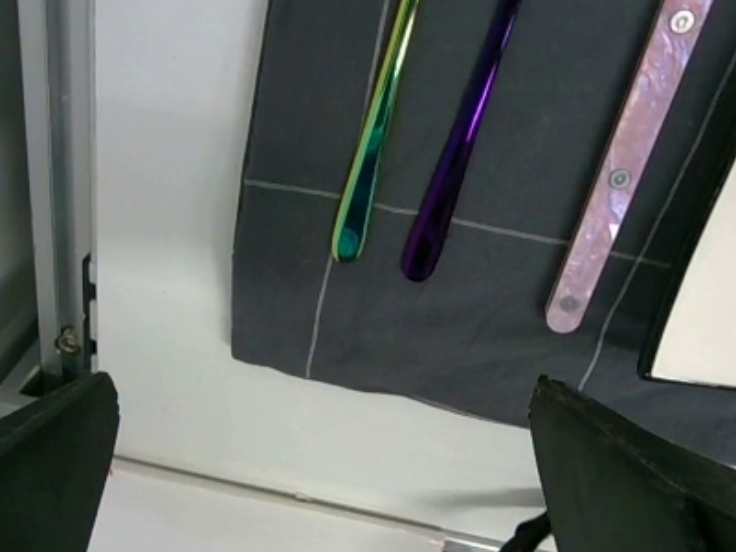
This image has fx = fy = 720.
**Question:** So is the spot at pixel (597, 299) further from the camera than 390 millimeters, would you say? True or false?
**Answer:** False

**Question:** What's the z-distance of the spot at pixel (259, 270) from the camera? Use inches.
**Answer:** 9.9 inches or so.

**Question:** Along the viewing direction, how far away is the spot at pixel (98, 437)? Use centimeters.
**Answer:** It's 13.7 centimeters away.

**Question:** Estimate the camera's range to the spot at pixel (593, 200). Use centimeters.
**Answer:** The spot at pixel (593, 200) sits about 22.3 centimeters away.

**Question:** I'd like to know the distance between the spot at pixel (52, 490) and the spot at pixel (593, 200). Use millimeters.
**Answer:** Straight line: 173 millimeters.

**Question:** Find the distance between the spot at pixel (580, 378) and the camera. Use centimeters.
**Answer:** The depth is 26.0 centimeters.

